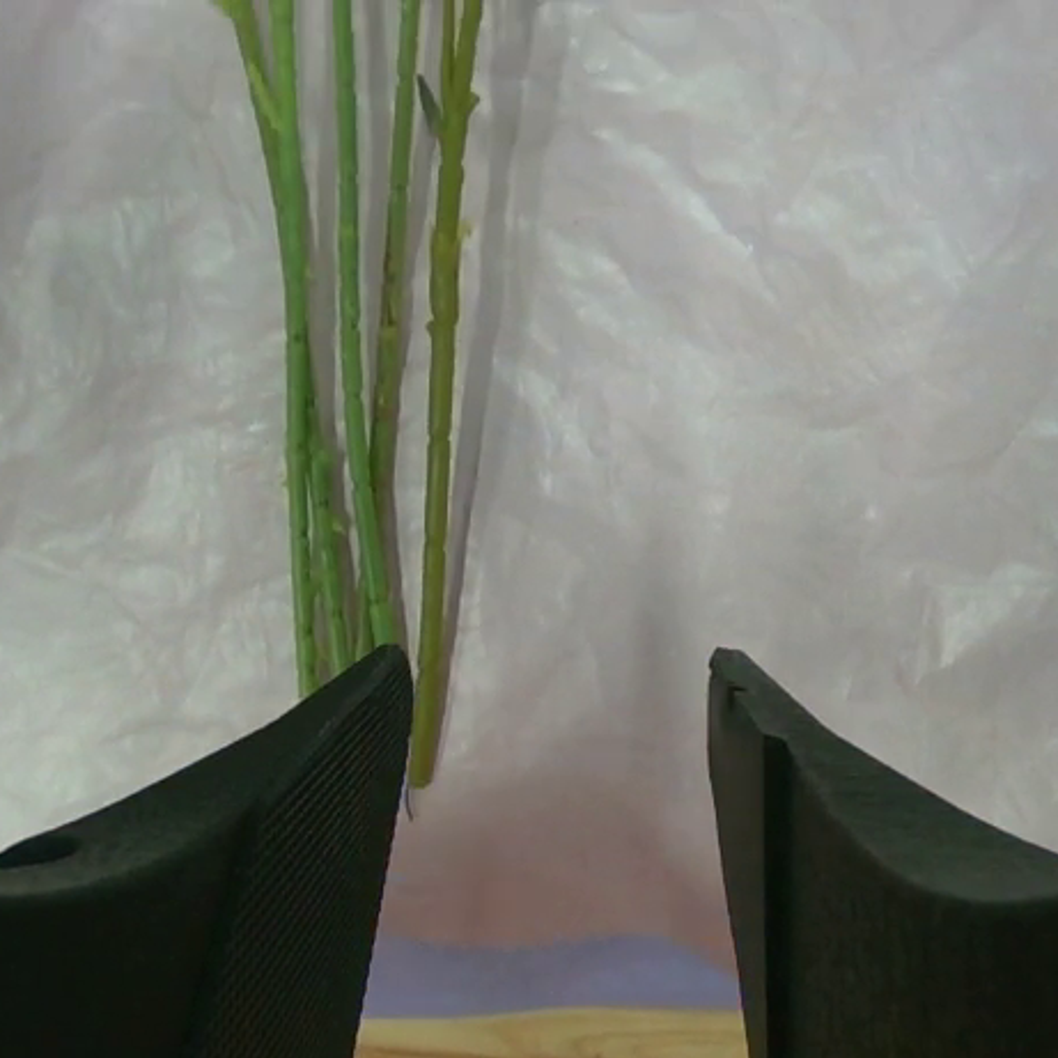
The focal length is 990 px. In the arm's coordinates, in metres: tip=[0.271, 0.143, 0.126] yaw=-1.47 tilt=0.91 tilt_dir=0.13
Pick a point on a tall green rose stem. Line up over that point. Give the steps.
Tall green rose stem: at (455, 51)
Where the gripper would land: (589, 637)
Error right in the image ≈ -0.033 m
Error up in the image ≈ 0.144 m
Image right, in the arm's axes = (cos(yaw), sin(yaw)) = (cos(-1.47), sin(-1.47)) = (0.101, -0.995)
Image up, in the arm's axes = (-sin(yaw), cos(yaw)) = (0.995, 0.101)
Move = error right × image right + error up × image up = -0.033 × (0.101, -0.995) + 0.144 × (0.995, 0.101) = (0.140, 0.047) m
Target = tip + move = (0.271, 0.143) + (0.140, 0.047) = (0.411, 0.190) m
Length of the move = √(0.140² + 0.047²) = 0.148 m
Lined up before the move (within 0.02 m)? 0.148 ≥ 0.02, so no
